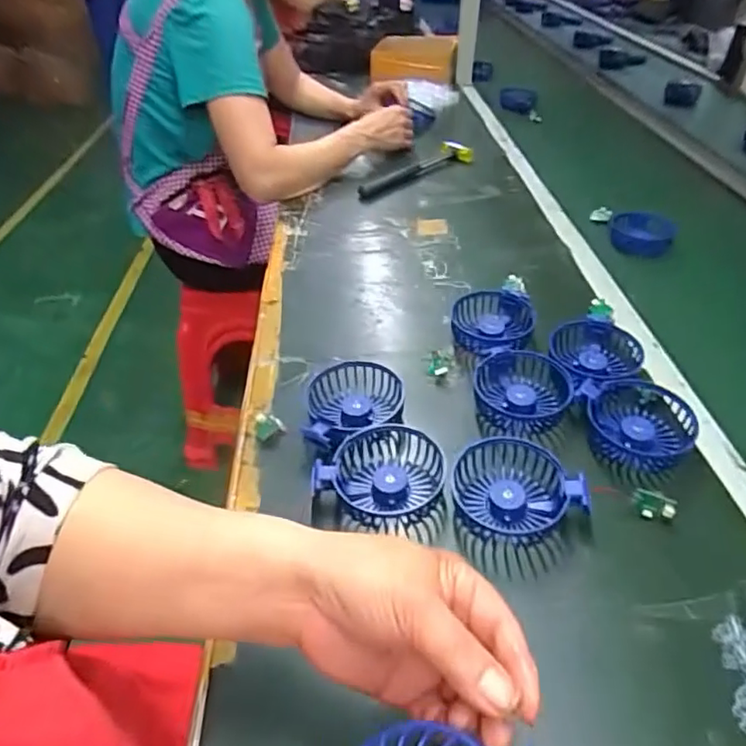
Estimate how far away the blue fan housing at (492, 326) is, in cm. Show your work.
Edges: (450, 322), (535, 322)
Real size across the line of sight ≈ 9.2 cm
Apparent size = 535 - 450 = 85 px
Focal length ≈ 580 px
Depth = focal length * real size / apparent size = 580 * 9.2 / 85 = 62.8 cm
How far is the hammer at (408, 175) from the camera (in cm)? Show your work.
Edges: (357, 191), (470, 148)
Real size across the line of sight ≈ 20.7 cm
Apparent size = sqrt((470 - 357)^2 + (191 - 148)^2) = 121 px
Depth = focal length * real size / apparent size = 580 * 20.7 / 121 = 99.2 cm
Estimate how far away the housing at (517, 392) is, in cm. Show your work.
Edges: (473, 390), (573, 390)
Real size across the line of sight ≈ 9.5 cm
Apparent size = 573 - 473 = 100 px
Depth = focal length * real size / apparent size = 580 * 9.5 / 100 = 55.1 cm
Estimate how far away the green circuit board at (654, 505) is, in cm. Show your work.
Edges: (632, 501), (677, 509)
Real size across the line of sight ≈ 3.6 cm
Apparent size = sqrt((677 - 632)^2 + (509 - 501)^2) = 46 px
Depth = focal length * real size / apparent size = 580 * 3.6 / 46 = 45.4 cm
